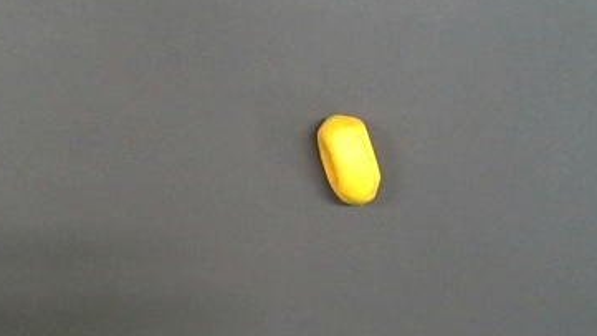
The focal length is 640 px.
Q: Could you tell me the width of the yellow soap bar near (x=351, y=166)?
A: I'd say 4.4cm.
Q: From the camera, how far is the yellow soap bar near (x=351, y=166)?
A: Looks like 54.5cm.
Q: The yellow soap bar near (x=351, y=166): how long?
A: 8.1cm or so.
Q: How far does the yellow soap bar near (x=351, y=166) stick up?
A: I'd say 4.7cm.
